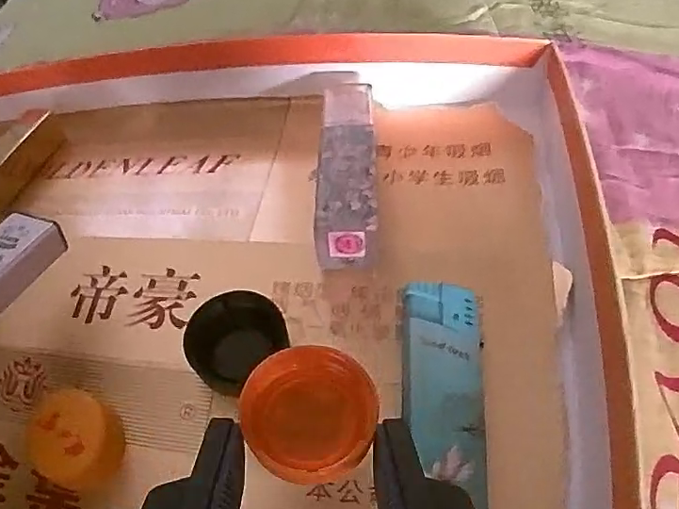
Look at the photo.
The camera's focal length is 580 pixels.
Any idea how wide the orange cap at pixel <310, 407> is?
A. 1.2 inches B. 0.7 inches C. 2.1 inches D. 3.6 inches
A.
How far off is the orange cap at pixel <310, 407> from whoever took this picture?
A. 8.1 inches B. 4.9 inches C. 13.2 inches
B.
